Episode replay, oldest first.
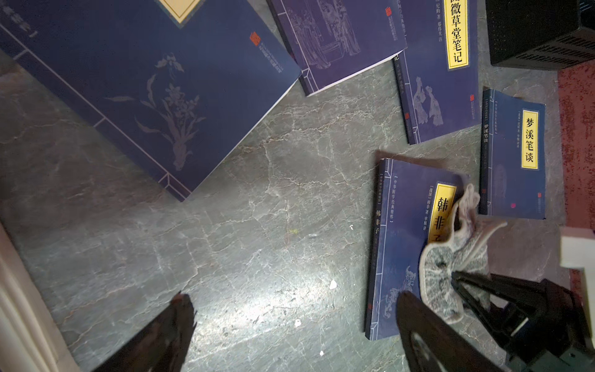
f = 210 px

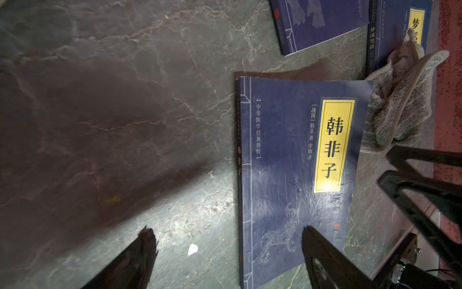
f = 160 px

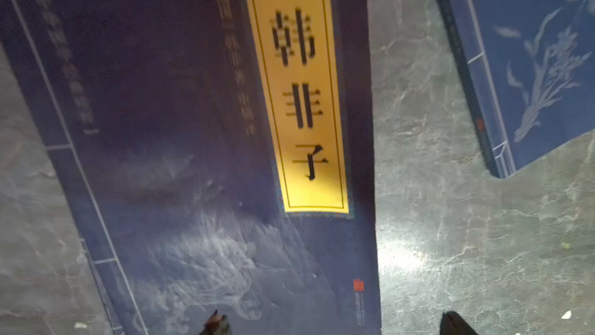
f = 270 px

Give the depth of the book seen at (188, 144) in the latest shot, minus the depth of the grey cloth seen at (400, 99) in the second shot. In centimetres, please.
-9.4 cm
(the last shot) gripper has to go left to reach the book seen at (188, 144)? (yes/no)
yes
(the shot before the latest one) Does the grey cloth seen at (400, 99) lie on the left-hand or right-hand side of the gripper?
right
